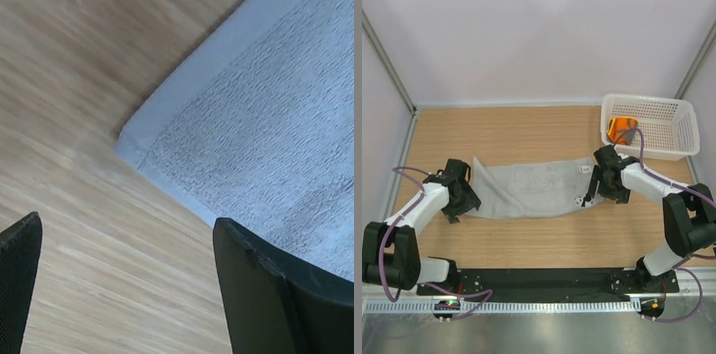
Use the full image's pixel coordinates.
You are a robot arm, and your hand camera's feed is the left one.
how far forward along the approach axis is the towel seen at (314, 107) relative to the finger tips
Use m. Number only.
0.041
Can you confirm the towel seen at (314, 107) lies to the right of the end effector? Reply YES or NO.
YES.
